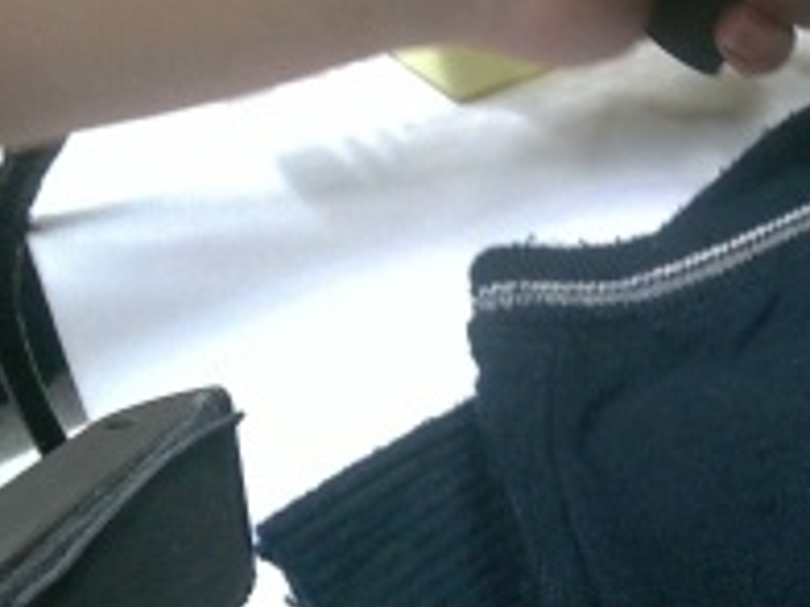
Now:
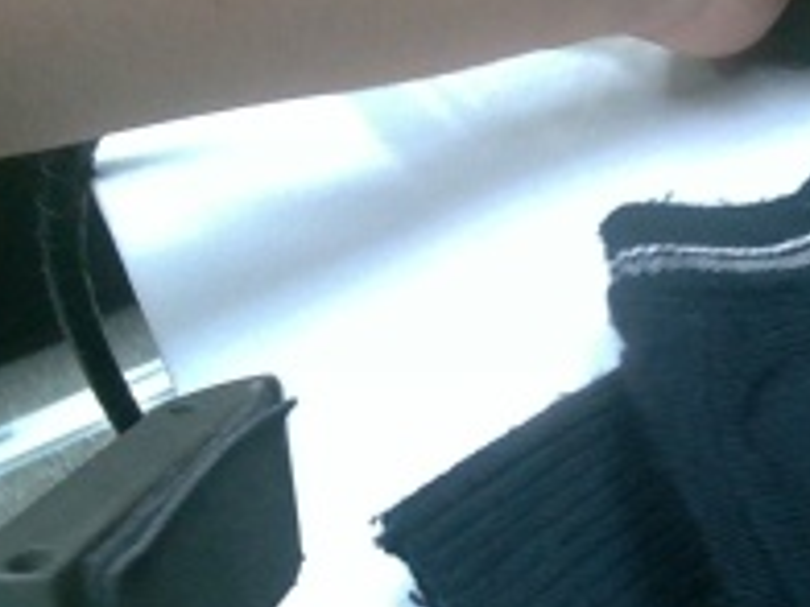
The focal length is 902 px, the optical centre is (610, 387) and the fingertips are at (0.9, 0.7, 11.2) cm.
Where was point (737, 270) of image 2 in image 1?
[584, 304]
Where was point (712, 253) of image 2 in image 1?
[563, 289]
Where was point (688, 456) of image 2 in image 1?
[522, 467]
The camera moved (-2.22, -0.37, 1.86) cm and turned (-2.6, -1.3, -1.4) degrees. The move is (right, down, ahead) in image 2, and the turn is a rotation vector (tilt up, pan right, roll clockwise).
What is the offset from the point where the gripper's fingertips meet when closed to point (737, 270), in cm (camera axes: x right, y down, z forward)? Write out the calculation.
Match in image 1: (584, 304)
Lens distortion: small
With the camera's turn undone = (584, 304) rotated by (2.6, 1.3, 1.4) degrees = (607, 262)
Disparity in x = 607 − 737 = -130 px
Pixels from centre = 607 − 610 = -3 px
Depth = (focal length × move right − pixels from centre × move ahead) ÷ disparity = (902 × (-2.22) − (-3) × 1.86) ÷ (-130) = (-2002.44 − (-5.58)) ÷ (-130) = -1996.86 ÷ (-130) = 15.4 cm
Right of the camera = (x − centre x) × depth ÷ focal length = (737 − 610) × 15.4 ÷ 902 = 2.2 cm
Down from the camera = (y − centre y) × depth ÷ focal length = (270 − 387) × 15.4 ÷ 902 = -2.0 cm
From the fingertips = (right, down, depth) − fingertips = (2.2, -2.0, 15.4) − (0.9, 0.7, 11.2) = (1.3, -2.7, 4.2) cm
Between the fingers? no
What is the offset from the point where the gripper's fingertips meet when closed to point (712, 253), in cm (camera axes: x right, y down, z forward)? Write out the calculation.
Match in image 1: (563, 289)
Lens distortion: small
With the camera's turn undone = (563, 289) rotated by (2.6, 1.3, 1.4) degrees = (586, 247)
Disparity in x = 586 − 712 = -126 px
Pixels from centre = 586 − 610 = -24 px
Depth = (focal length × move right − pixels from centre × move ahead) ÷ disparity = (902 × (-2.22) − (-24) × 1.86) ÷ (-126) = (-2002.44 − (-44.64)) ÷ (-126) = -1957.8 ÷ (-126) = 15.5 cm
Right of the camera = (x − centre x) × depth ÷ focal length = (712 − 610) × 15.5 ÷ 902 = 1.8 cm
Down from the camera = (y − centre y) × depth ÷ focal length = (253 − 387) × 15.5 ÷ 902 = -2.3 cm
From the fingertips = (right, down, depth) − fingertips = (1.8, -2.3, 15.5) − (0.9, 0.7, 11.2) = (0.9, -3.0, 4.3) cm
Between the fingers? no
